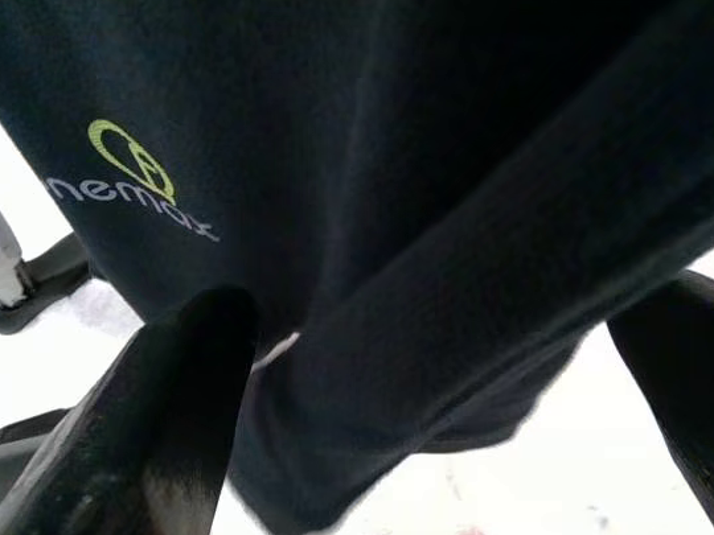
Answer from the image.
Query: What is the direct line distance between pixel (x=417, y=418) and pixel (x=19, y=342) (inches)? Round it.
Result: The distance is about 31 in.
Query: Looking at this photo, is pixel (x=417, y=418) farther from the camera than pixel (x=333, y=476)?
Result: no
Query: What's the depth of pixel (x=19, y=342) in this frame (inches)? Round it.
Result: I'd say 28 in.
Query: What is the distance between the camera and pixel (x=405, y=359) (inches)? Round it.
Result: Close to 3 in.
Query: Less than 4 in between the lens and pixel (x=607, y=164)?
Result: yes
